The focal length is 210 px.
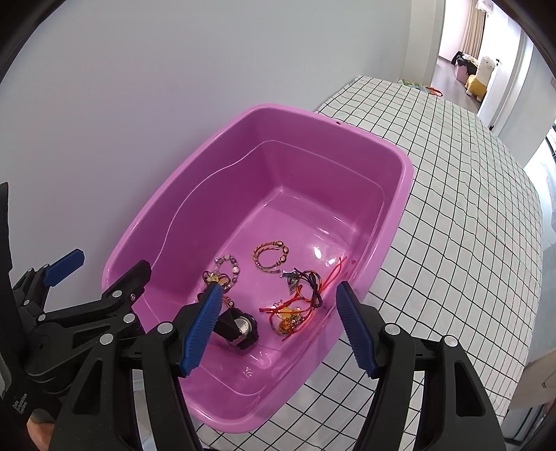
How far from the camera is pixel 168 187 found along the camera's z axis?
0.234m

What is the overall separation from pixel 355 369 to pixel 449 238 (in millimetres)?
309

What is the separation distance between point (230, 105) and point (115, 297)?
0.332 metres

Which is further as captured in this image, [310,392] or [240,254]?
[240,254]

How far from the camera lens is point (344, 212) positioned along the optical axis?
35.9 cm

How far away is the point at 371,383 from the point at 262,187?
395 mm

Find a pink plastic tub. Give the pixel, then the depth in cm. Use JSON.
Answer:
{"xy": [400, 194], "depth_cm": 18.3}

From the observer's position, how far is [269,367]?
0.951ft

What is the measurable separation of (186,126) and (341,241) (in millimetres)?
315

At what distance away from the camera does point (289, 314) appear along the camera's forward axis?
1.055ft

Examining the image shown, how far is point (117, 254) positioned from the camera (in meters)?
0.205

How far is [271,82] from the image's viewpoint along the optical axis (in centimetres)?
34.0

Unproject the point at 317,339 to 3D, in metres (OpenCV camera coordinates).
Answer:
(0.029, 0.076, 0.144)

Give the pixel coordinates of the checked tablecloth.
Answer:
(469, 208)

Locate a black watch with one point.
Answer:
[240, 330]

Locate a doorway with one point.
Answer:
[469, 45]

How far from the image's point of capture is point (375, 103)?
523 millimetres

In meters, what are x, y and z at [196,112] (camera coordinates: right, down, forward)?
(-0.123, -0.188, 0.266)

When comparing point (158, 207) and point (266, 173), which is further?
point (266, 173)

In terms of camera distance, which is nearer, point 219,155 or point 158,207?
point 158,207

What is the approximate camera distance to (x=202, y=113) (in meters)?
0.275
